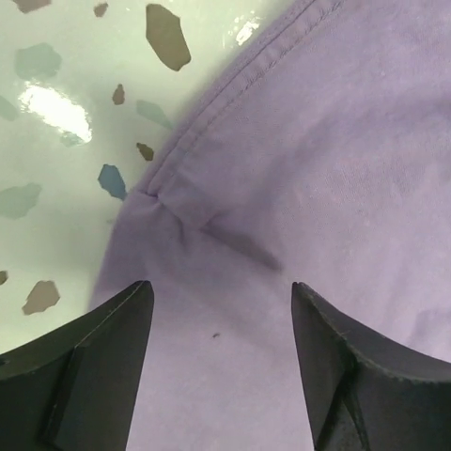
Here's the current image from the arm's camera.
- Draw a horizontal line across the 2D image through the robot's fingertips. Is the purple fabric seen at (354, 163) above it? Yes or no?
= yes
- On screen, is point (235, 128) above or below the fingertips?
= above
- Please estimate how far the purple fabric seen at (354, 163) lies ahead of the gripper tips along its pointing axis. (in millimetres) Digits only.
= 43
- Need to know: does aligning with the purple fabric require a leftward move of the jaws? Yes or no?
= no
